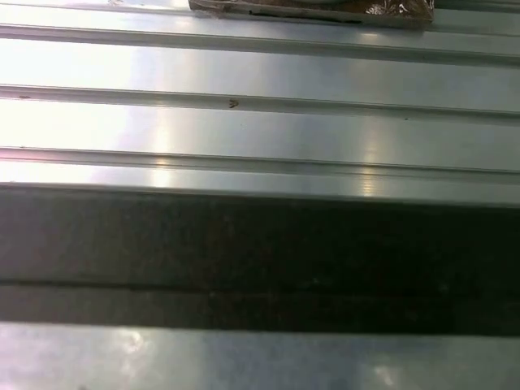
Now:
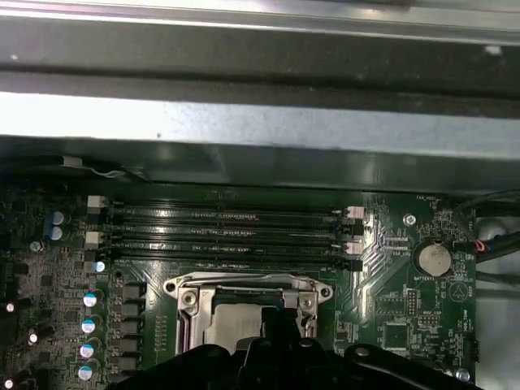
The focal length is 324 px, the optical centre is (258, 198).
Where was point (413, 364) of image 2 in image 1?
on the gripper
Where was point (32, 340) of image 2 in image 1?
out of view
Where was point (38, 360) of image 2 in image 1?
out of view
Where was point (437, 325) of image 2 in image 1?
out of view
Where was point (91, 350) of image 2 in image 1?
out of view
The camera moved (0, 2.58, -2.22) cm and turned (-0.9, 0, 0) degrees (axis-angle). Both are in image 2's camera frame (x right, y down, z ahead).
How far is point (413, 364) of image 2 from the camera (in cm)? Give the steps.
In image 1: it moves with the camera, so can't triangulate
Depth ≈ 9.9 cm
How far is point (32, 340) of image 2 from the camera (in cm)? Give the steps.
In image 1: out of view, so can't triangulate
Depth ≈ 17.9 cm
